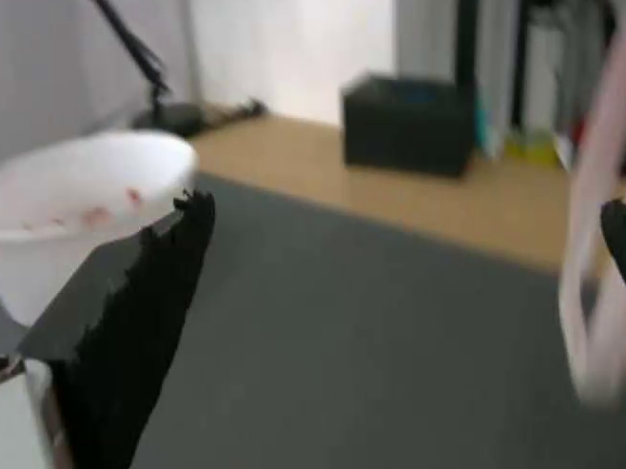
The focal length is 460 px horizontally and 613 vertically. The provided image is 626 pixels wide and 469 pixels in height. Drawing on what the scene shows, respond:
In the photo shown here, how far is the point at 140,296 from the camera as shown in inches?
3.84

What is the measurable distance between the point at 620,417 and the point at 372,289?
0.809 feet

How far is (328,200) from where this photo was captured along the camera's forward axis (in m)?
0.677

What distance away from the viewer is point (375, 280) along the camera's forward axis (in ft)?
1.697

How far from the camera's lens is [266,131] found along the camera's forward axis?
0.944 m

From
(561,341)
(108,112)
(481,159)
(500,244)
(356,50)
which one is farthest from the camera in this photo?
(108,112)

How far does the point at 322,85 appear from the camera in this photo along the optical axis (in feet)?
3.138

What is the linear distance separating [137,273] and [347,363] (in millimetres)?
348

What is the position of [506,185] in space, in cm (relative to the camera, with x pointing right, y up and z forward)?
(28.4, 5.3, 65.5)

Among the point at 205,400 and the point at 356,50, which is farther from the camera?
the point at 356,50

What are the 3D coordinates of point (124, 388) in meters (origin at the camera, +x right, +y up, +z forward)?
(-0.034, -0.021, 0.091)

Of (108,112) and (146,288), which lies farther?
(108,112)

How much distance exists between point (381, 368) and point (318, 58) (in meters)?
0.638

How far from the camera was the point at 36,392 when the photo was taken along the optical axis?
0.076m

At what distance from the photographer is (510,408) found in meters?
0.364

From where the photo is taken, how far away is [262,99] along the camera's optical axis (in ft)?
3.472

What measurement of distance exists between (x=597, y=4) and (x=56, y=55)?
8.199 ft

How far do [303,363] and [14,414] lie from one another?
0.373 m

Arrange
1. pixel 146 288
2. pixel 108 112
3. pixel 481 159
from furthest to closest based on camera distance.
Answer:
pixel 108 112
pixel 481 159
pixel 146 288

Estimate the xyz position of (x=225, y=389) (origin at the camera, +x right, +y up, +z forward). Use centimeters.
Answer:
(-7.5, -10.2, 42.8)

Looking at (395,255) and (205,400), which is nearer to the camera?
(205,400)

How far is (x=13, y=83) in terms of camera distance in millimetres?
1155

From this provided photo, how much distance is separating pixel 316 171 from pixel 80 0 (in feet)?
2.730
